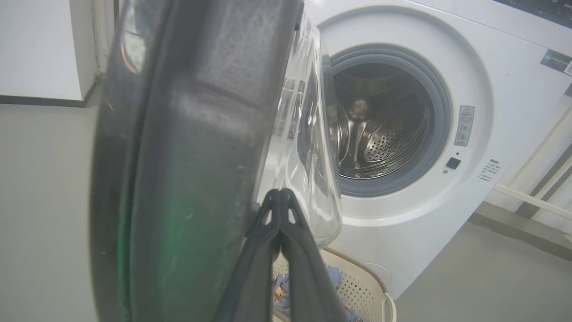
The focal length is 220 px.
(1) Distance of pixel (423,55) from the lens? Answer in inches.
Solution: 15.1 in
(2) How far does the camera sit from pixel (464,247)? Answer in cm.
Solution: 96.6 cm
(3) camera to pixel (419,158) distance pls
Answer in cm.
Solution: 47.1 cm
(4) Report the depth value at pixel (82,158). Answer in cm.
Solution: 80.5 cm
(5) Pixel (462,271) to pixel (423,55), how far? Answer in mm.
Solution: 876 mm
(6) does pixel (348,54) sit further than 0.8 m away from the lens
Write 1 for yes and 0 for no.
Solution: 0
